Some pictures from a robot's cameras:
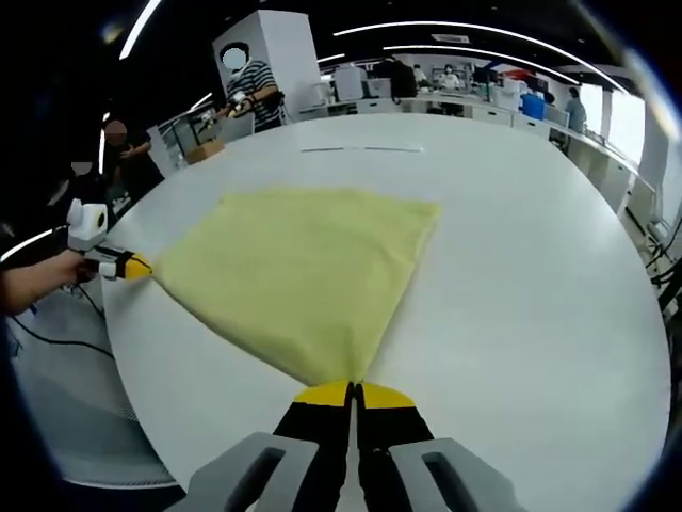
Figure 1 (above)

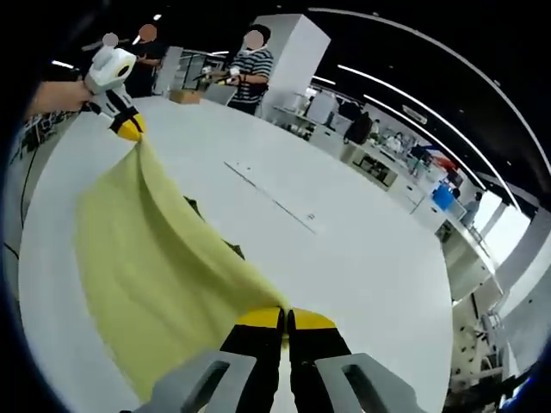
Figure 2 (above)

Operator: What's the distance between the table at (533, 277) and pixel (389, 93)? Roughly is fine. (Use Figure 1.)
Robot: Close to 244 centimeters.
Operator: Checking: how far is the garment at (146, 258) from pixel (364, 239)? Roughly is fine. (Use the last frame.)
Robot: Close to 41 centimeters.
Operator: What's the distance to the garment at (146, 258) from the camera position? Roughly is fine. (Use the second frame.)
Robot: Estimated at 15 centimeters.
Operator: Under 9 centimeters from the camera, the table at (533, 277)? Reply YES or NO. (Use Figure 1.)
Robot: NO.
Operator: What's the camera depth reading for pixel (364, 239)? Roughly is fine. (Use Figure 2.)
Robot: Pixel (364, 239) sits about 39 centimeters away.
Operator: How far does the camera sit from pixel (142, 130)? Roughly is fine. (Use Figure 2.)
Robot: The depth is 20 centimeters.
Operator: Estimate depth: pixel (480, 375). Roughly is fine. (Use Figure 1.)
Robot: It's roughly 10 centimeters from the lens.
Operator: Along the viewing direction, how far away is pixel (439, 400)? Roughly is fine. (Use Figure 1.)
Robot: 10 centimeters, roughly.
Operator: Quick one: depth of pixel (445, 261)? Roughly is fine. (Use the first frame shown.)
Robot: 18 centimeters.
